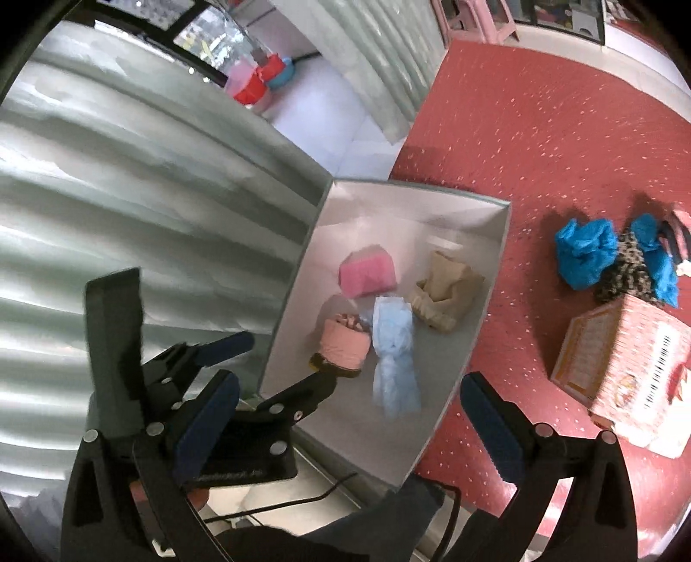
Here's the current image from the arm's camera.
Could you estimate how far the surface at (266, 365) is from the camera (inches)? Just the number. 11.8
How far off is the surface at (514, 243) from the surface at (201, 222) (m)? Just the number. 0.600
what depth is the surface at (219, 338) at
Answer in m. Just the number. 0.727
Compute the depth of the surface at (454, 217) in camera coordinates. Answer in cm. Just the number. 27.0
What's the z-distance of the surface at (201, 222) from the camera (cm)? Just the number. 52.3
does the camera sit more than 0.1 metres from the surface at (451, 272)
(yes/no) yes
